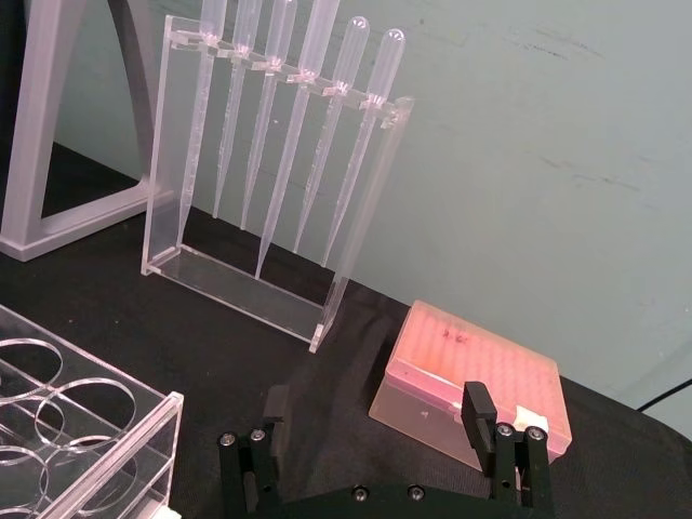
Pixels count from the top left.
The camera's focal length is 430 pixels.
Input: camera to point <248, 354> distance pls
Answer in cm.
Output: 30.2 cm
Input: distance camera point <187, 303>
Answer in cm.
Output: 32.5 cm
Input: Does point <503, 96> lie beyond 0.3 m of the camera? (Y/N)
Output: Y
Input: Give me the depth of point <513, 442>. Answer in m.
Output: 0.134 m
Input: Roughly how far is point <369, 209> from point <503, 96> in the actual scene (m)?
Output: 0.402 m
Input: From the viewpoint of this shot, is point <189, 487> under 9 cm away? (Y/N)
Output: N
